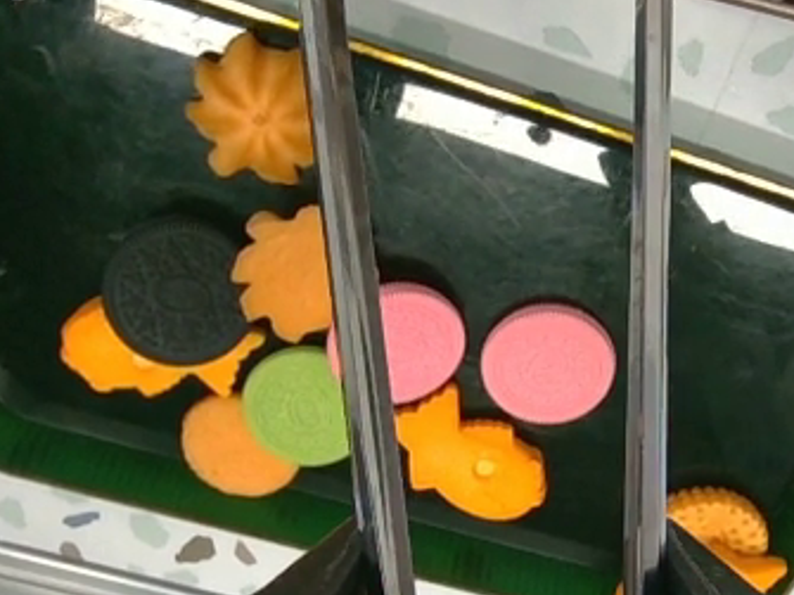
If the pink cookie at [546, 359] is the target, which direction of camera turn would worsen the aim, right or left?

Left

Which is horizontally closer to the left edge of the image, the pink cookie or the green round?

The green round

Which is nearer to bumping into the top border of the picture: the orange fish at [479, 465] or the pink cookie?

The pink cookie

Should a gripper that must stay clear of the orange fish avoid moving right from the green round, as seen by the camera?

Yes

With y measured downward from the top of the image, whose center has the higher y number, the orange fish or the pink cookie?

The orange fish

